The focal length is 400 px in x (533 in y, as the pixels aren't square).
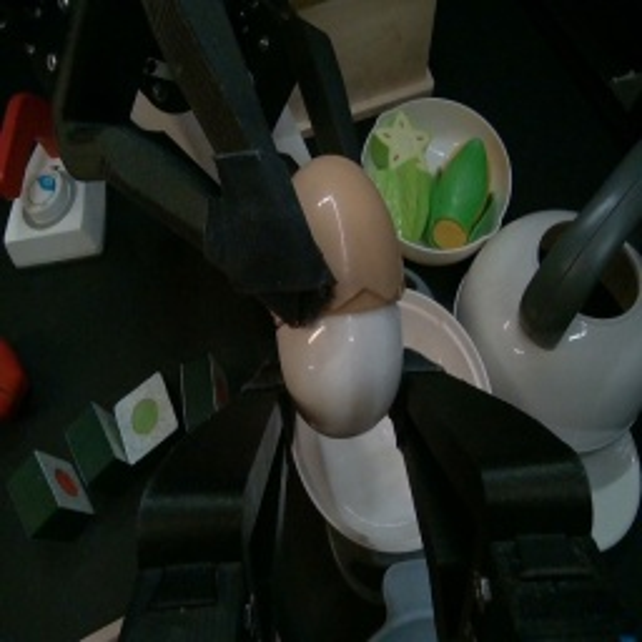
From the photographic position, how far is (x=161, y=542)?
7.0 centimetres

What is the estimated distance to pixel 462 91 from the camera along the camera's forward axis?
39.0 centimetres

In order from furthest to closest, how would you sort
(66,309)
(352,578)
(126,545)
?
(66,309) > (126,545) > (352,578)

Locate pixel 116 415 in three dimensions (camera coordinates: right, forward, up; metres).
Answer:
(-0.142, 0.272, -0.048)

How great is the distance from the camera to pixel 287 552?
0.808ft

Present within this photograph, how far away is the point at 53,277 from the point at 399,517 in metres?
0.33

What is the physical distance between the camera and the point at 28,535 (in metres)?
0.24

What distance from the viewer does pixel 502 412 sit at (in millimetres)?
91

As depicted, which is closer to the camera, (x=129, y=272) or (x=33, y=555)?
(x=33, y=555)

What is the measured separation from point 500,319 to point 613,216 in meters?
0.08

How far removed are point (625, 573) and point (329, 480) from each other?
0.603 feet

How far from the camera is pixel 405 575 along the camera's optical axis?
19.9 centimetres

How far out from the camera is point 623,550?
240 mm

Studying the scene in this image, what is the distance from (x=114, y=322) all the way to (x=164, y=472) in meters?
0.28

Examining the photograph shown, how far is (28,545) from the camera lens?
0.856ft

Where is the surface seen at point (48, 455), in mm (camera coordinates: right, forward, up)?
(-182, 261, -67)

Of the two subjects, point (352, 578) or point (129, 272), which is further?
point (129, 272)

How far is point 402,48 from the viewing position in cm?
35.4

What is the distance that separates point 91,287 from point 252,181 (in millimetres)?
296

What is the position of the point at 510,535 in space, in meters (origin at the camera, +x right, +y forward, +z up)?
(0.035, 0.071, -0.029)

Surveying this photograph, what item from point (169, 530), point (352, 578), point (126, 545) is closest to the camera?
point (169, 530)

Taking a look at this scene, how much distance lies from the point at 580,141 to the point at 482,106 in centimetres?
8.9

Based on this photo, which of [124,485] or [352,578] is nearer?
[352,578]
